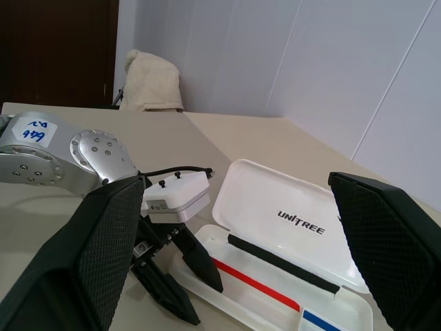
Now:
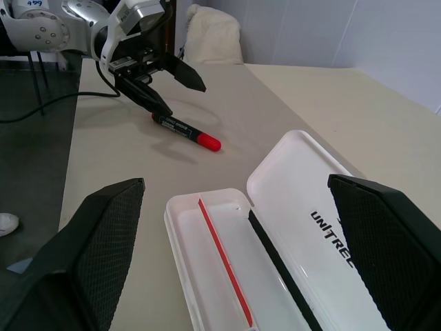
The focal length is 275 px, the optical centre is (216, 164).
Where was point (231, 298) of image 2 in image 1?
out of view
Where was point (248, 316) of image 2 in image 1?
out of view
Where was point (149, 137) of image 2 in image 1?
hidden
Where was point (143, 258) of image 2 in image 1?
out of view
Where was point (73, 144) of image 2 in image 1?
out of view
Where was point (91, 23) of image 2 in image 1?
moved
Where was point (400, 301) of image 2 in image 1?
on the gripper
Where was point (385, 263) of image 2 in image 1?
on the gripper
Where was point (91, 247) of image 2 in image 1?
on the gripper
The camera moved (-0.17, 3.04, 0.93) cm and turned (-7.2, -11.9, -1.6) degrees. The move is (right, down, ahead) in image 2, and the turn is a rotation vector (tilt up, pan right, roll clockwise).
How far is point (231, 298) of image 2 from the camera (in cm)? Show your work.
Same point in image 1: out of view, so can't triangulate
Depth by eye ≈ 22.3 cm
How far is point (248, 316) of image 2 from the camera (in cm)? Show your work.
Same point in image 1: out of view, so can't triangulate
Depth by eye ≈ 21.2 cm
